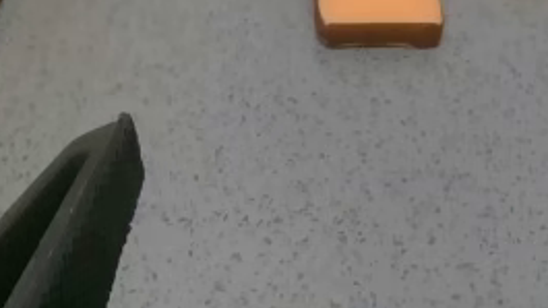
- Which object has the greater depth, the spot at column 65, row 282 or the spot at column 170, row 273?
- That would be the spot at column 170, row 273.
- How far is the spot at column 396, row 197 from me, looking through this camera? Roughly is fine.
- Approximately 34 centimetres.
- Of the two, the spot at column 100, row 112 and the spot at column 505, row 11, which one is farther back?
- The more distant is the spot at column 505, row 11.
